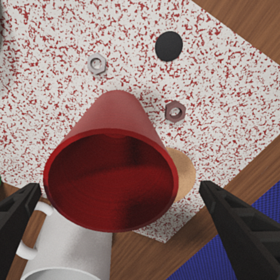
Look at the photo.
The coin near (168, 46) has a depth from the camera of 189 mm.
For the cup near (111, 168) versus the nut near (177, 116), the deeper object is the nut.
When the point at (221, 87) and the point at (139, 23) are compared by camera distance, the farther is the point at (221, 87).
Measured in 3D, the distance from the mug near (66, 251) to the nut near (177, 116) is 175 mm.
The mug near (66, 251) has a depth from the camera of 198 mm.
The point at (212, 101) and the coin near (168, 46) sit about 73 mm from each other.
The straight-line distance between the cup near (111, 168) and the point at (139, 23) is 130 mm.
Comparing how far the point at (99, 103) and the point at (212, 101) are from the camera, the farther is the point at (212, 101).
